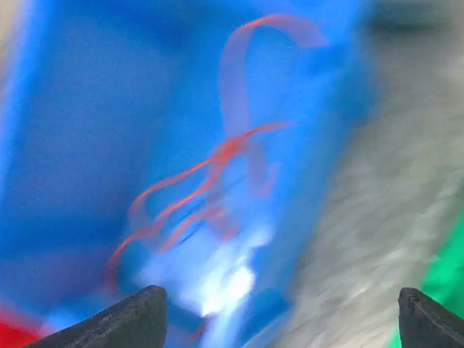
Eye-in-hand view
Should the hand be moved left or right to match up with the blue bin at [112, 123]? left
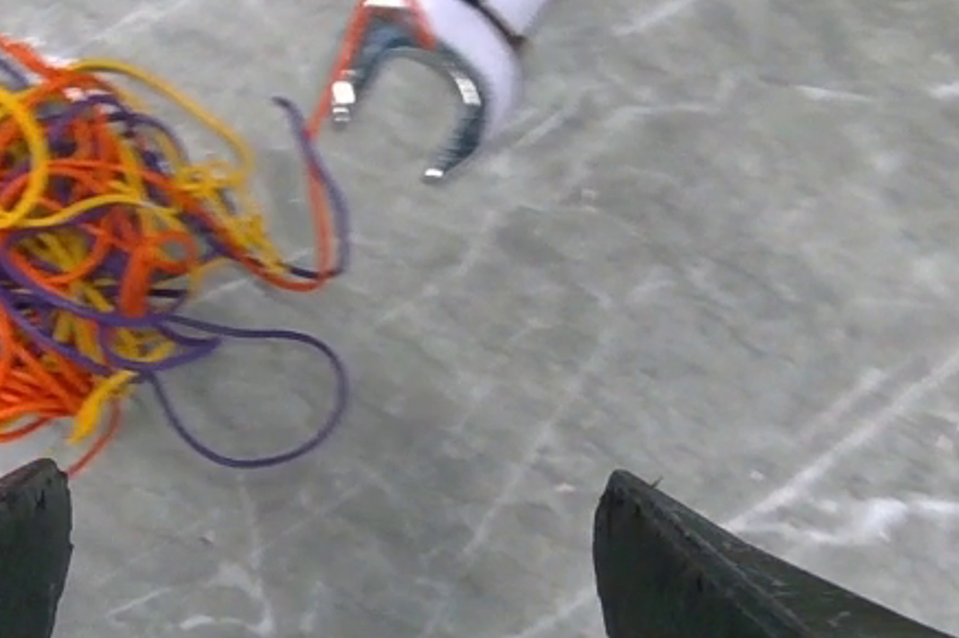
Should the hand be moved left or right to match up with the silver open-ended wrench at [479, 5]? right
